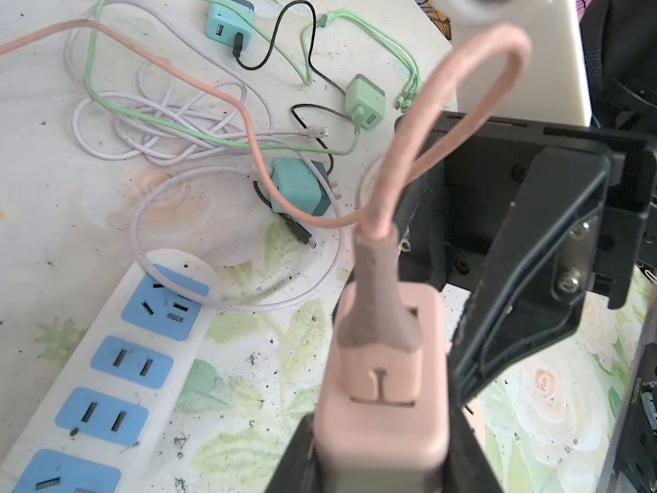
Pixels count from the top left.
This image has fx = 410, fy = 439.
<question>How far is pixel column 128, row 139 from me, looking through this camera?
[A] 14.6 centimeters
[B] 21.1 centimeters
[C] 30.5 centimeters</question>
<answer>[C]</answer>
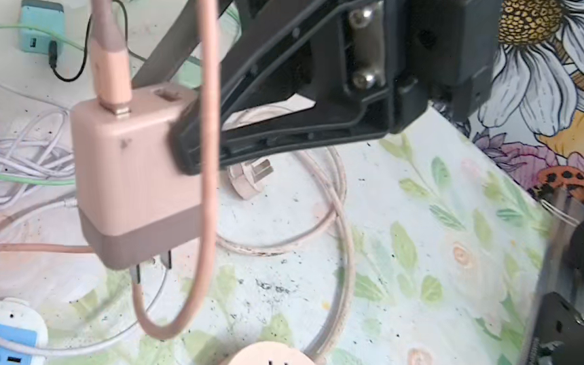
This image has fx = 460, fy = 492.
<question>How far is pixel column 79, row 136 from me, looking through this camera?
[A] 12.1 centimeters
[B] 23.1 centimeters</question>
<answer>[A]</answer>
